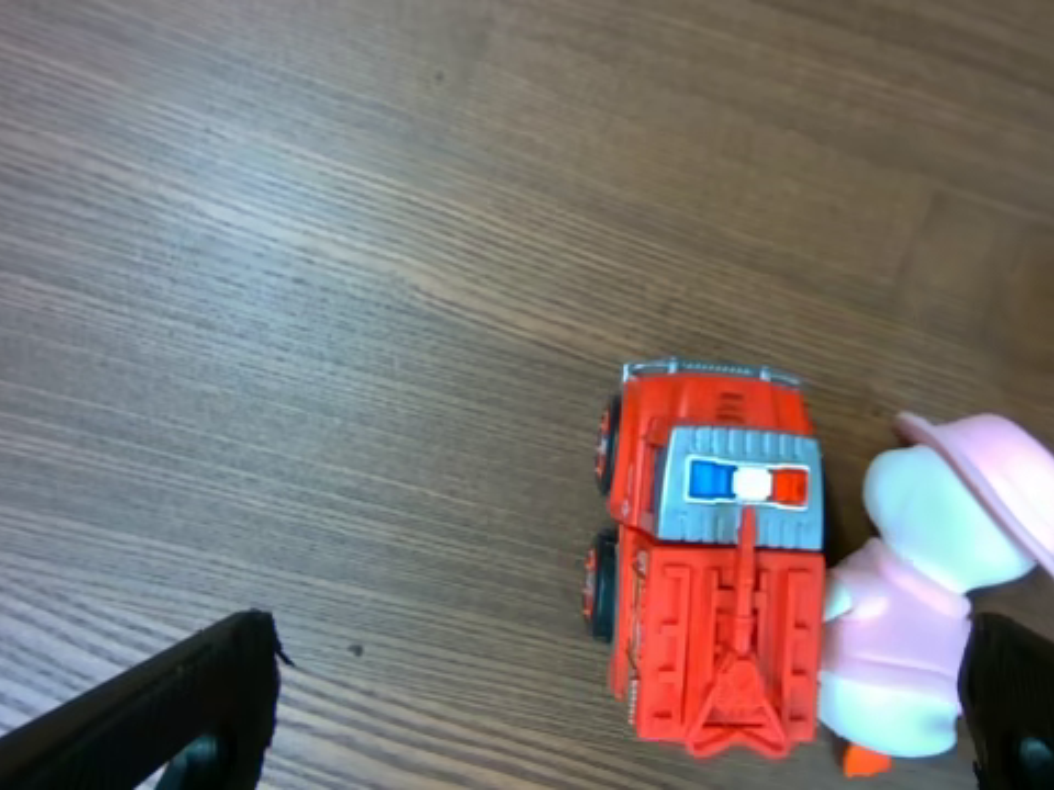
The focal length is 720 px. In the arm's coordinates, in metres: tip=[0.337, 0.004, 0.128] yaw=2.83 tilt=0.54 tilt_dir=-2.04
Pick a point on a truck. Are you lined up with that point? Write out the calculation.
Truck: pixel (705, 549)
Spot straight below the gripper: (582, 530)
Offset right in the picture ≈ 0.028 m
Offset up in the picture ≈ 0.003 m
Picture right, in the arm's axes = (cos(yaw), sin(yaw)) = (cos(2.83), sin(2.83)) = (-0.952, 0.307)
Picture up, in the arm's axes = (-sin(yaw), cos(yaw)) = (-0.307, -0.952)
Move = offset right * picture right + offset up * picture up = 0.028 * (-0.952, 0.307) + 0.003 * (-0.307, -0.952) = (-0.028, 0.006) m
Goal = tip + move = (0.337, 0.004) + (-0.028, 0.006) = (0.309, 0.010) m
Distance to move = sqrt((-0.028)^2 + 0.006^2) = 0.029 m
Lined up (within 0.02 m)? 0.029 >= 0.02, so no
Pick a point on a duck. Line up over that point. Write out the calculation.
Duck: pixel (938, 582)
Spot straight below the gripper: (582, 530)
Offset right in the picture ≈ 0.101 m
Offset up in the picture ≈ -0.011 m
Picture right, in the arm's axes = (cos(yaw), sin(yaw)) = (cos(2.83), sin(2.83)) = (-0.952, 0.307)
Picture up, in the arm's axes = (-sin(yaw), cos(yaw)) = (-0.307, -0.952)
Move = offset right * picture right + offset up * picture up = 0.101 * (-0.952, 0.307) + (-0.011) * (-0.307, -0.952) = (-0.093, 0.041) m
Goal = tip + move = (0.337, 0.004) + (-0.093, 0.041) = (0.244, 0.045) m
Distance to move = sqrt((-0.093)^2 + 0.041^2) = 0.102 m
Lined up before the move (within 0.02 m)? 0.102 >= 0.02, so no
